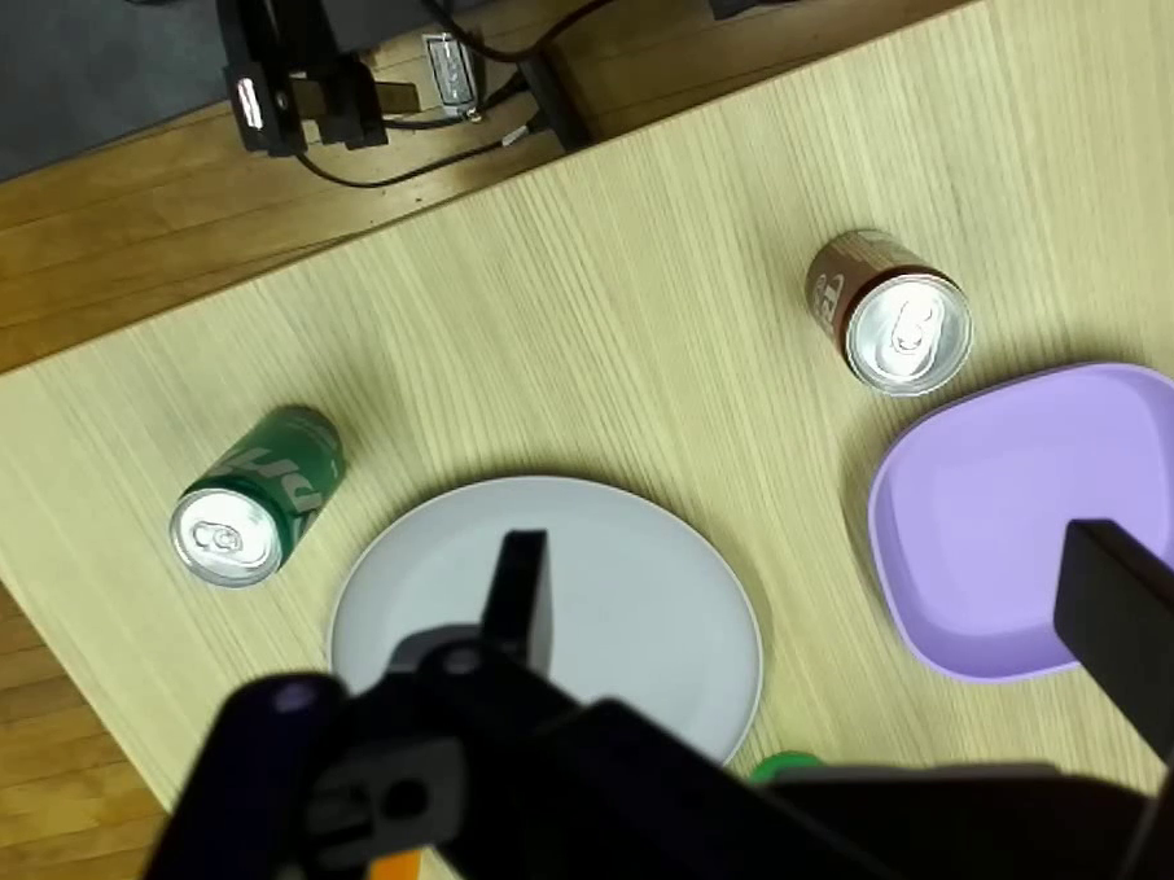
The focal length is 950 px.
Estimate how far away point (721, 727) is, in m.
0.608
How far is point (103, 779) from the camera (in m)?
1.652
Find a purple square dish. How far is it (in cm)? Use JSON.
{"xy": [1034, 504], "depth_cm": 54.6}
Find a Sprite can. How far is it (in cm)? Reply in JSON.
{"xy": [276, 467], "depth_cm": 47.6}
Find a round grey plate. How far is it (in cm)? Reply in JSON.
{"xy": [633, 596], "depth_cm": 57.6}
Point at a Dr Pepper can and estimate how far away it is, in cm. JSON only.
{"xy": [859, 277], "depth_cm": 42.5}
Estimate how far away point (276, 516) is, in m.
0.457
